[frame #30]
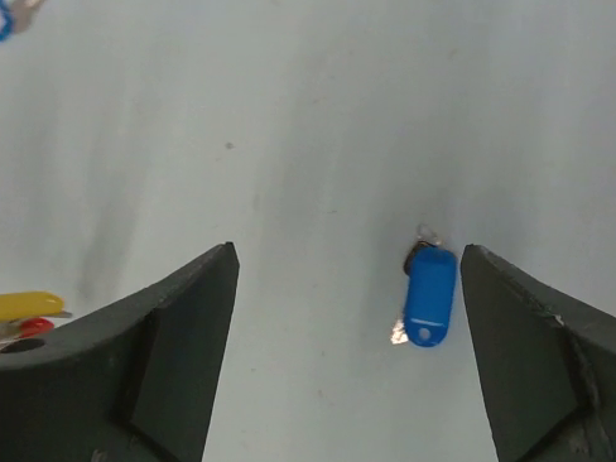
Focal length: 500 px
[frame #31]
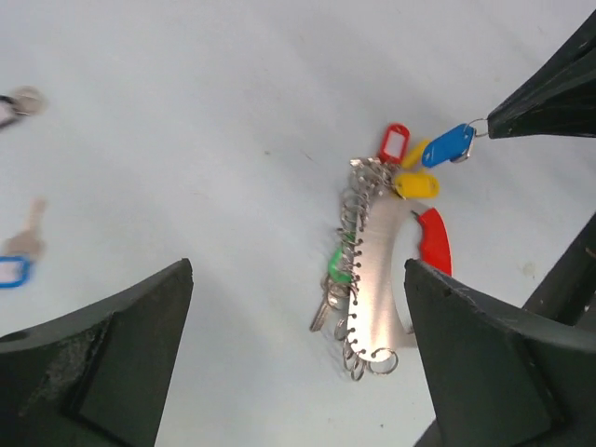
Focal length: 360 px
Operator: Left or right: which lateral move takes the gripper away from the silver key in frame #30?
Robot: Right.
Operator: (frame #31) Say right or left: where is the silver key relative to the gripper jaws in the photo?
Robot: Left.
